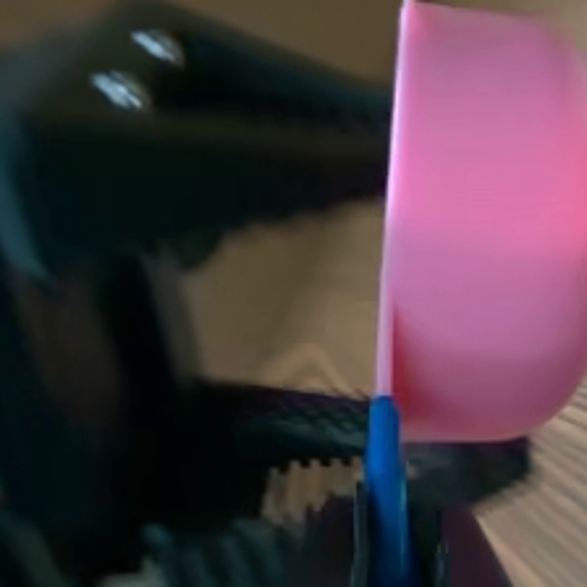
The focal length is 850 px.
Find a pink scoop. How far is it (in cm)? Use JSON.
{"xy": [504, 158], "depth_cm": 11.0}
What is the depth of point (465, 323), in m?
0.108
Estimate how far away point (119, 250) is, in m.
0.116
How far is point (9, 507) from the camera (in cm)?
13.4
